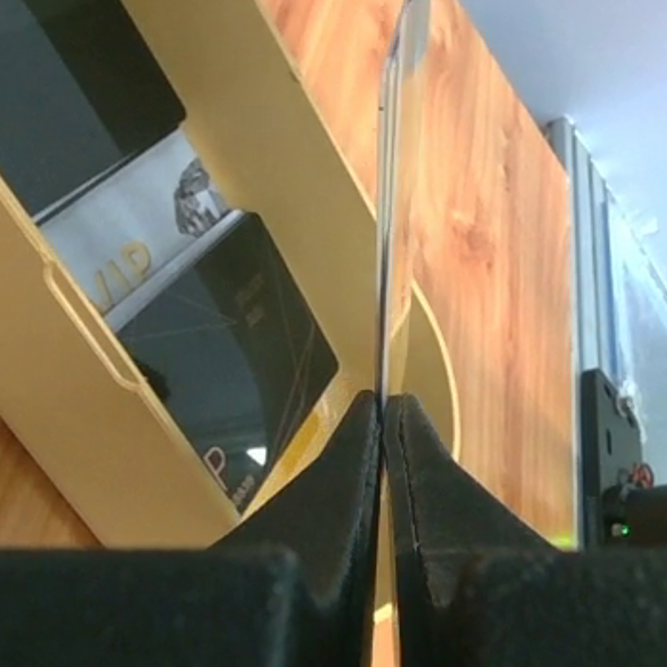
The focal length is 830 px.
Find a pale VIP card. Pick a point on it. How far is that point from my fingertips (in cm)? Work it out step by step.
Where the fingertips would meet: pixel (389, 400), depth ≈ 14.9 cm
Pale VIP card: pixel (138, 213), depth ≈ 19.6 cm
Forward = object depth - fingertip depth = 19.6 - 14.9 = 4.7 cm
Right of the fingertips ≈ -6.0 cm
Down from the fingertips ≈ -3.8 cm
Straight-line distance = sqrt(forward^2 + right^2 + down^2) = sqrt(4.7^2 + (-6.0)^2 + (-3.8)^2) = 8.5 cm
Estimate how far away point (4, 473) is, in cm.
15.9
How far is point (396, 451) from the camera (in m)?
0.109
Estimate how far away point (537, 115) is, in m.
0.606
